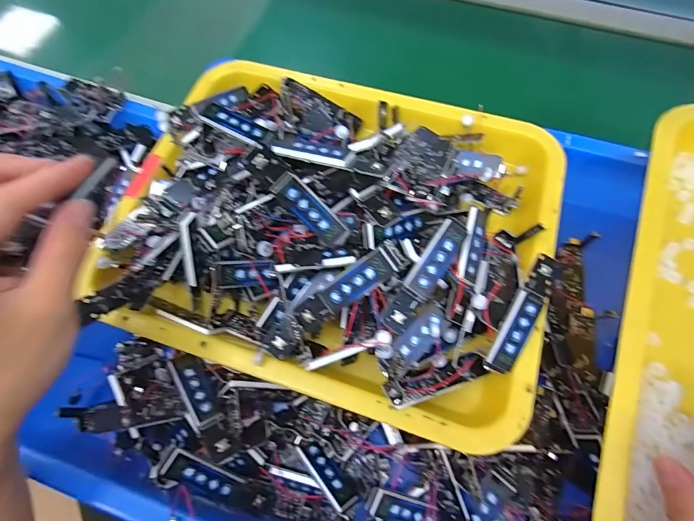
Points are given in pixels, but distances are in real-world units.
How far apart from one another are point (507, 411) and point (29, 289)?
25.9 cm

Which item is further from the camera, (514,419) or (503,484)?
(503,484)

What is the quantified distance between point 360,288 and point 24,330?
16.5 centimetres

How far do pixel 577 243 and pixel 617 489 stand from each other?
0.662ft

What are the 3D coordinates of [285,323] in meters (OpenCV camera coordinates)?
(-0.041, 0.041, 0.262)

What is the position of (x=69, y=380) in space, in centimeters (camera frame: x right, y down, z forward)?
(-21.7, 9.3, 31.1)

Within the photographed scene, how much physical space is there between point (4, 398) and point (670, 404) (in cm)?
36.0

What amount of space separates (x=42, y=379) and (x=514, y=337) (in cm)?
25.6

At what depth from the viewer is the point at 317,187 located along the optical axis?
9.65 inches

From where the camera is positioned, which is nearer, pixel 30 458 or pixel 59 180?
pixel 59 180

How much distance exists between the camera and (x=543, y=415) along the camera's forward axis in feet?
0.955

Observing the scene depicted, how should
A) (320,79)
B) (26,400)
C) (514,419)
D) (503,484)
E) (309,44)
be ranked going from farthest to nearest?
1. (309,44)
2. (320,79)
3. (503,484)
4. (514,419)
5. (26,400)

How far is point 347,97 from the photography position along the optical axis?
0.356 meters

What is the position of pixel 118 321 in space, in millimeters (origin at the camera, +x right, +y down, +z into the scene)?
(-161, 43, 279)

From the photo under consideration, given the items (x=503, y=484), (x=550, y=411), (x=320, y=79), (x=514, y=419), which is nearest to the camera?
(x=514, y=419)

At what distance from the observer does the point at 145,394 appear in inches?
12.24

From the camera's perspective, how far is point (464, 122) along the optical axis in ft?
1.080

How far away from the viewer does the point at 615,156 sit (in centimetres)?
32.6

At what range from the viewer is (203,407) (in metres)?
0.261

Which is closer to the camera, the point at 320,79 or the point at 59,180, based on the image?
the point at 59,180

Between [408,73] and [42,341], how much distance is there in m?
0.673

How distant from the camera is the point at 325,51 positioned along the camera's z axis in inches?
25.62

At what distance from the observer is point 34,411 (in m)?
0.287
